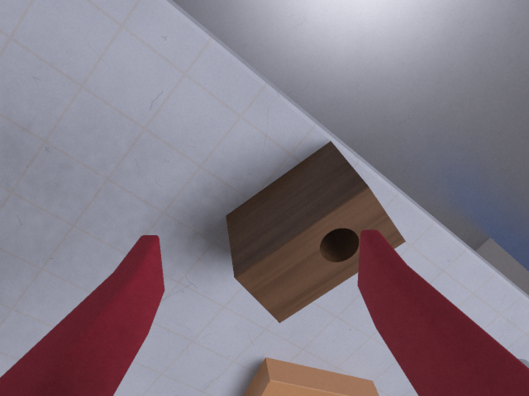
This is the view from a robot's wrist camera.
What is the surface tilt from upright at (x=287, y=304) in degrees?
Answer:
90
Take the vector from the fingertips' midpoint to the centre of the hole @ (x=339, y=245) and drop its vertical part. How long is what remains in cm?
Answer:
4
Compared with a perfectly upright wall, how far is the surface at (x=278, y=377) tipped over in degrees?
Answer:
1
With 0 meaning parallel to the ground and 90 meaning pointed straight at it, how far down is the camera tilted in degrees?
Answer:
62
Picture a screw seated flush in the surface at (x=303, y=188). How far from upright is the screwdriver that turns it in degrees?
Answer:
90
